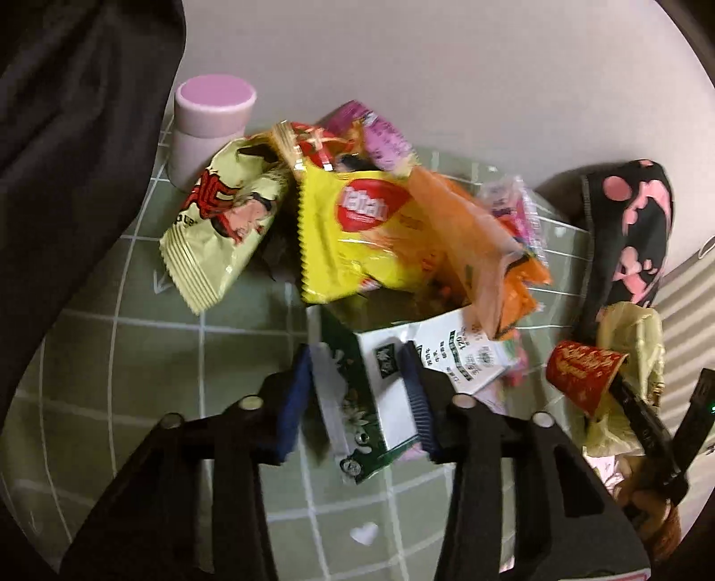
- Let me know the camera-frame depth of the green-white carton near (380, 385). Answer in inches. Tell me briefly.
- 4.2 in.
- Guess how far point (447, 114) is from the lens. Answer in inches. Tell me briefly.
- Roughly 7.8 in.
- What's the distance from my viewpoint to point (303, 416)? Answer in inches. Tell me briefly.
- Maybe 5.0 in.
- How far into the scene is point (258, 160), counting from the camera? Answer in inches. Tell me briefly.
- Estimated at 5.4 in.
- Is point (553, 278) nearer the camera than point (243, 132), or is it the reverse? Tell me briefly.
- Closer: point (243, 132)
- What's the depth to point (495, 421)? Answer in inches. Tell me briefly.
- 2.6 in, roughly.
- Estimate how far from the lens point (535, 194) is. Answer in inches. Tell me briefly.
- 10.7 in from the camera.
